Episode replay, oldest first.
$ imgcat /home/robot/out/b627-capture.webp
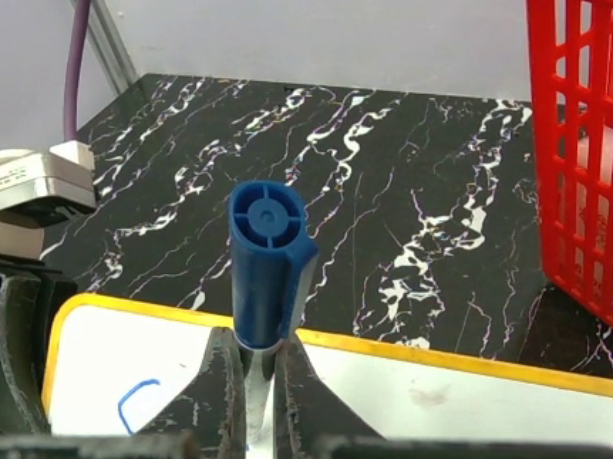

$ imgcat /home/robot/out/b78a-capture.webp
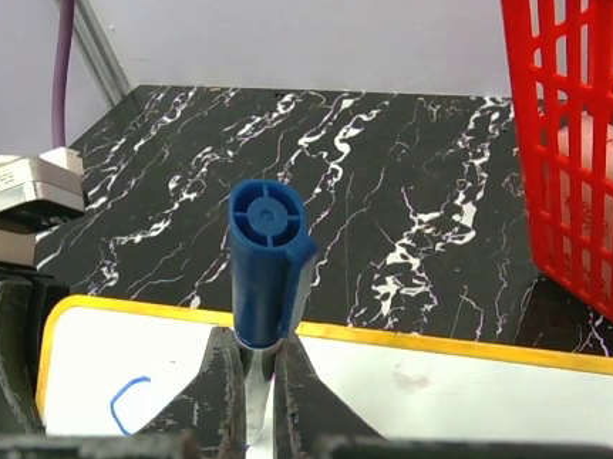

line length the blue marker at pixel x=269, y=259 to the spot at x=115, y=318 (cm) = 20
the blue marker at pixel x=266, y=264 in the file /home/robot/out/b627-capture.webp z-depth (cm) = 8
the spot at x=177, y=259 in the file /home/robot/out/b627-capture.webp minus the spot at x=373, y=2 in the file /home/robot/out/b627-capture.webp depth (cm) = -9
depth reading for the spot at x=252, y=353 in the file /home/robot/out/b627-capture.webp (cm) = 11
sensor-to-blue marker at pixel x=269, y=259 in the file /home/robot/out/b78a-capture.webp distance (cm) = 8
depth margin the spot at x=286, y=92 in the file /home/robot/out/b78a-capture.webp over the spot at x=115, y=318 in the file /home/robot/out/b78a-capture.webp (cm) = 45
